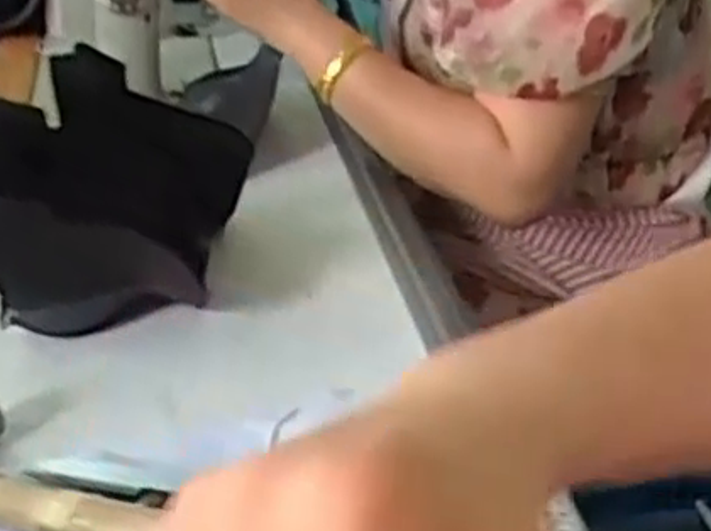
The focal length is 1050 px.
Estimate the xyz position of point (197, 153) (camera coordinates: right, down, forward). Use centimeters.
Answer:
(-10.0, -7.1, 67.2)

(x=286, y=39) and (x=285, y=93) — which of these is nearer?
(x=286, y=39)

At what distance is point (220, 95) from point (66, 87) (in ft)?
1.081

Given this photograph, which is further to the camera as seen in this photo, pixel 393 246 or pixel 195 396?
pixel 393 246

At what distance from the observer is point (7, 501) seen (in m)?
0.490

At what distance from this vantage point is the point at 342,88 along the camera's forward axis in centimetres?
81.1

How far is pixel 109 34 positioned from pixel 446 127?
1.077 feet

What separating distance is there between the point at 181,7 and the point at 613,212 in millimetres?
599

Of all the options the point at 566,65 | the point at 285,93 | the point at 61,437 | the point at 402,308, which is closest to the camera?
the point at 61,437

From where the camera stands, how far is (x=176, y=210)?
63.6 centimetres

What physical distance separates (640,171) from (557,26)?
0.208m

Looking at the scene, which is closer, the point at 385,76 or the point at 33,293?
the point at 33,293

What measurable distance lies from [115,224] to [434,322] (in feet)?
0.701

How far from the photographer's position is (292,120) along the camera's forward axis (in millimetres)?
955

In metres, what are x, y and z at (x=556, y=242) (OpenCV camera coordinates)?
(0.176, -0.020, 0.917)

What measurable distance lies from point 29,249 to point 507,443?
43.0 cm

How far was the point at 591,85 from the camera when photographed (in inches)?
28.87

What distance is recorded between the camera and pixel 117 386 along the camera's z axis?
24.70 inches

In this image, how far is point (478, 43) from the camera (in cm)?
75.4

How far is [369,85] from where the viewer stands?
0.802 metres

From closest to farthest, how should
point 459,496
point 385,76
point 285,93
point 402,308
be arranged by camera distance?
point 459,496 → point 402,308 → point 385,76 → point 285,93

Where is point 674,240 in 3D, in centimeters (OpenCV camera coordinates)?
(28.6, -2.2, 93.4)

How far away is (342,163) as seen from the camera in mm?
872
